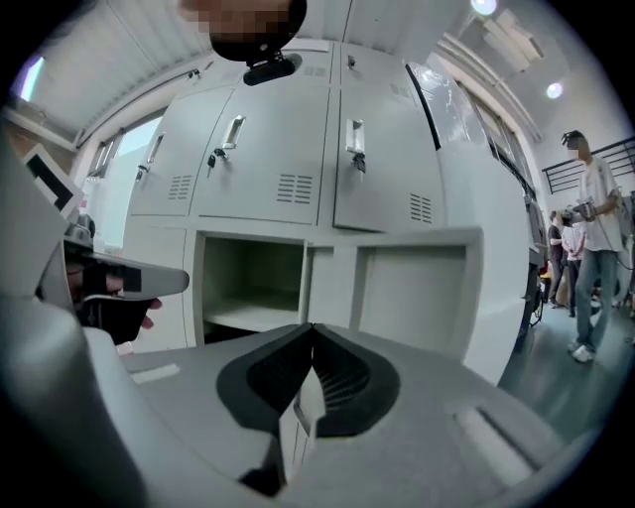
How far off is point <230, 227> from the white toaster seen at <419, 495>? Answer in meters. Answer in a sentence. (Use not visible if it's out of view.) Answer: not visible
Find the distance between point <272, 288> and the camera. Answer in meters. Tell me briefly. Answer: 0.670 m or so.
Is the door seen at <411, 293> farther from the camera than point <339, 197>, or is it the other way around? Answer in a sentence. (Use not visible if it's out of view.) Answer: That would be point <339, 197>.
